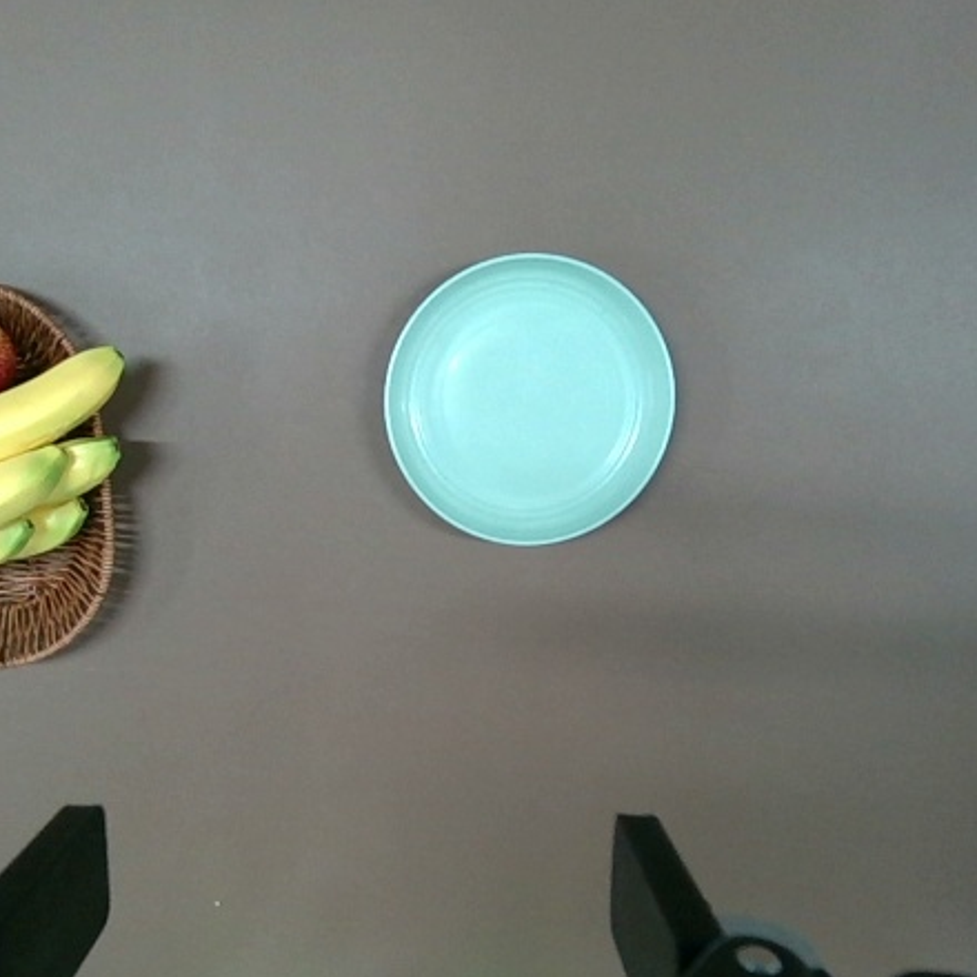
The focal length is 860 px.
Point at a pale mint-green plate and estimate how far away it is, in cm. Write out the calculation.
Position in the image: (529, 389)
Endpoints: (426, 502), (632, 296)
Apparent size = sqrt((632 - 426)**2 + (502 - 296)**2) = 291 px
True size ~ 19.8 cm
Distance from the camera = focal length * true size / apparent size = 860 * 19.8 / 291 = 58.5 cm
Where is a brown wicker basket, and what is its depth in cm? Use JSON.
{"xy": [5, 616], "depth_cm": 64.4}
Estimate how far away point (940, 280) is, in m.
0.591
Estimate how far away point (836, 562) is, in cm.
63.1
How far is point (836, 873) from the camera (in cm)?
67.8
